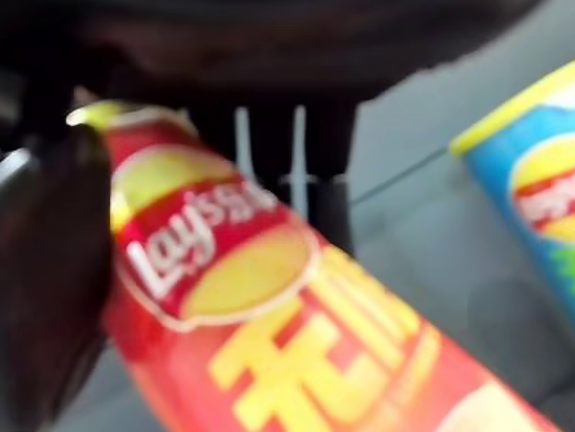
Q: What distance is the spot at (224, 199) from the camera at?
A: 8.3 cm
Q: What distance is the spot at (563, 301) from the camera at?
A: 19.7 cm
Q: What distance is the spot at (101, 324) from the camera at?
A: 7.8 cm
